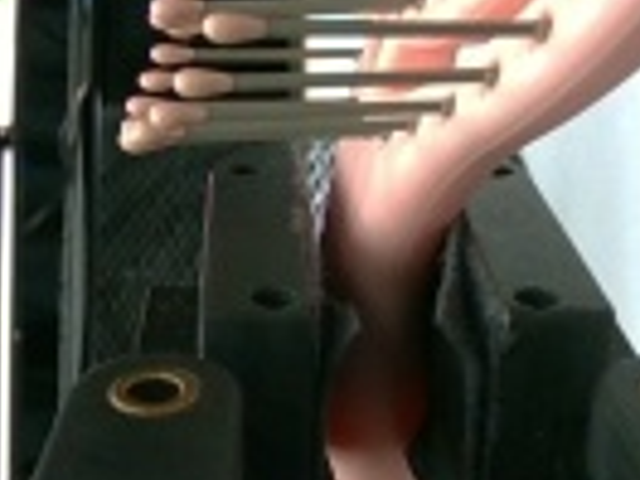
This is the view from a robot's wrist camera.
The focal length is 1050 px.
* **camera range to the point at [220, 346]:** 83 millimetres
* **3D dist the point at [511, 278] to the point at [550, 244]:** 8 millimetres
* **the point at [385, 341] distance from lens:** 99 millimetres
* **distance between the point at [70, 21] and the point at [346, 438]:** 1756 millimetres
